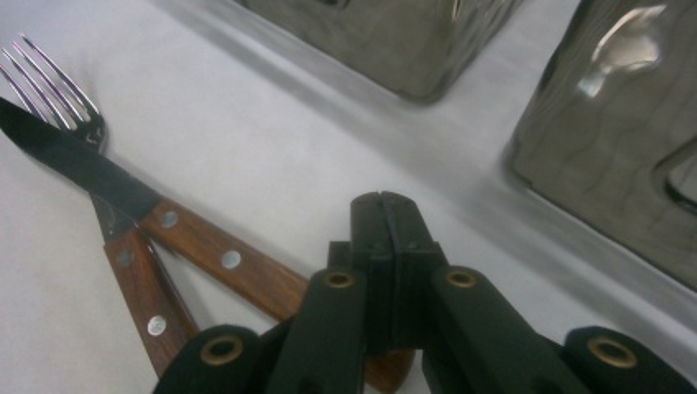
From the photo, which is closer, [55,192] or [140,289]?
[140,289]

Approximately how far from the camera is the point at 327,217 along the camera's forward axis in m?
0.126

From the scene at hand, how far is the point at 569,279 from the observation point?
4.31 inches

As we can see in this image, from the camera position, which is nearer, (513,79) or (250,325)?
(250,325)

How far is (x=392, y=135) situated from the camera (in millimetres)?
136

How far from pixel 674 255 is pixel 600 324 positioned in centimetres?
2.7

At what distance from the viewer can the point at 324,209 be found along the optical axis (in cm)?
12.7

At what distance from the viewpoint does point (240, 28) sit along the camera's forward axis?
16.8 centimetres

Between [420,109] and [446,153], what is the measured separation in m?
0.022

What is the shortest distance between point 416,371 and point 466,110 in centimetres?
9.6

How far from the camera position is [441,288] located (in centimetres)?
6.7

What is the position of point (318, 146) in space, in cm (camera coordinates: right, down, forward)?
(-1.2, -1.9, 13.8)

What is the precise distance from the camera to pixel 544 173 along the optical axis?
109mm

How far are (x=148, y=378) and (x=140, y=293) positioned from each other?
0.027 metres

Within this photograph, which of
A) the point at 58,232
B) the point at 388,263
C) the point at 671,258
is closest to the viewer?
the point at 388,263

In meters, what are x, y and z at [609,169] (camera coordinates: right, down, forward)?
(0.066, -0.007, 0.090)

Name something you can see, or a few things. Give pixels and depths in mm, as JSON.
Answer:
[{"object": "knife handle", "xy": [222, 256], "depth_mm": 113}, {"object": "fork", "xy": [132, 279], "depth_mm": 113}]

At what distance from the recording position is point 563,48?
3.11 inches
